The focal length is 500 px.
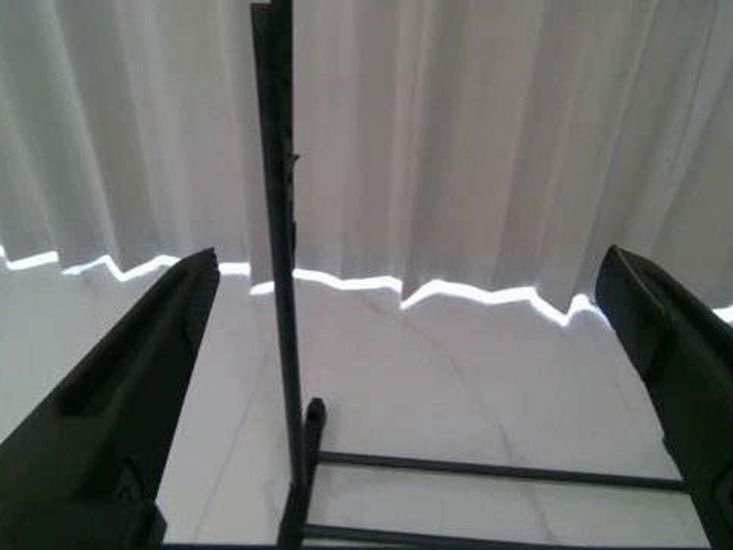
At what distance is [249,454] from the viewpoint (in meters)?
0.925

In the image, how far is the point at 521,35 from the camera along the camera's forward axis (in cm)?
103.8

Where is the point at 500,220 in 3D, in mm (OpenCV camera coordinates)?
(341, -137, 1260)

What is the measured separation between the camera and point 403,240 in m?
1.288

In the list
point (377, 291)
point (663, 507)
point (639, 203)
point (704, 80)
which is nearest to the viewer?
point (663, 507)

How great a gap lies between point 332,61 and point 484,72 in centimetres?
33.8

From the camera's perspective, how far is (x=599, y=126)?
1.105m

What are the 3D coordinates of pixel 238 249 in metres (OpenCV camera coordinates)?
(-0.352, -0.069, 1.378)

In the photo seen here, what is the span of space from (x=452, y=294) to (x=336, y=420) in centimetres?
53.6

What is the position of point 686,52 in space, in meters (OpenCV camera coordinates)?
(0.661, -0.459, 1.014)

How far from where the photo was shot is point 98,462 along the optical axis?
0.410 ft

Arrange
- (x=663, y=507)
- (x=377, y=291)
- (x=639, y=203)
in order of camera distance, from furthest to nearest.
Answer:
1. (x=377, y=291)
2. (x=639, y=203)
3. (x=663, y=507)

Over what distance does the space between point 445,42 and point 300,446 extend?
34.02 inches

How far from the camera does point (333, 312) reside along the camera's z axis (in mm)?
1291

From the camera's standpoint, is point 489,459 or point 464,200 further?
point 464,200

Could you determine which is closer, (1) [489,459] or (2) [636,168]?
(1) [489,459]

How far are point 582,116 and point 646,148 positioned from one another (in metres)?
0.169

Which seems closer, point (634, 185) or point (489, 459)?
point (489, 459)

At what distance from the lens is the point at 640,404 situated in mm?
1064

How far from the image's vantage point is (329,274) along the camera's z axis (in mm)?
1400

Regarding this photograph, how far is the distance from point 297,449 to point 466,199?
0.755m

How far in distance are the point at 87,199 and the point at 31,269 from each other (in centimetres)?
27.3

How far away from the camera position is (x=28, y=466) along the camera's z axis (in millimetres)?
121
